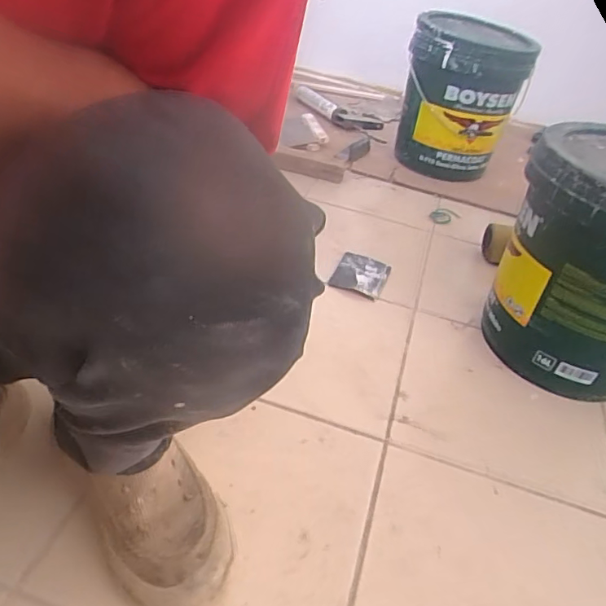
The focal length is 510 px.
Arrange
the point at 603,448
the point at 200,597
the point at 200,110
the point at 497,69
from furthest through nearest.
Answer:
the point at 497,69 > the point at 603,448 > the point at 200,597 > the point at 200,110

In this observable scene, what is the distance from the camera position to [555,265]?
766 millimetres

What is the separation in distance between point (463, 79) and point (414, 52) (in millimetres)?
175

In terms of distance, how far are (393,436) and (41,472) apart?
433 millimetres

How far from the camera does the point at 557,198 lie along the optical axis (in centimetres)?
71.3

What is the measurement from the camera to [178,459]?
54.1cm

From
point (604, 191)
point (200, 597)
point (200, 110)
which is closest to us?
point (200, 110)

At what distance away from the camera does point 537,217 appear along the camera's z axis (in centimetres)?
75.5

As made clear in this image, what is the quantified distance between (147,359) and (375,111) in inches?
75.42

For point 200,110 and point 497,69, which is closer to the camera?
point 200,110

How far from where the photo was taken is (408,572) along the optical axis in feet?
1.74

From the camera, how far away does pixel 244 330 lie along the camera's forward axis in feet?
0.56

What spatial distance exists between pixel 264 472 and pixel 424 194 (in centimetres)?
102.1

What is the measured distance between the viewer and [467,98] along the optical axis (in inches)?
53.95

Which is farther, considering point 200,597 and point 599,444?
point 599,444

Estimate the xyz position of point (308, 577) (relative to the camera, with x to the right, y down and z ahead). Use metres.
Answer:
(0.005, 0.279, 0.518)

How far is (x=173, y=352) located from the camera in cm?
16.3

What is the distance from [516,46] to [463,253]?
1.919 ft

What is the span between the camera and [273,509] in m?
0.57

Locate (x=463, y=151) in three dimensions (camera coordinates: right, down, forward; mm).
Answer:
(475, -450, 1505)

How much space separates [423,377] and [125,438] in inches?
26.76

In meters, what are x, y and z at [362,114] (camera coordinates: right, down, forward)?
(0.225, -0.708, 1.912)

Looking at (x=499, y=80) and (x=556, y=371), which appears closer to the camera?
(x=556, y=371)
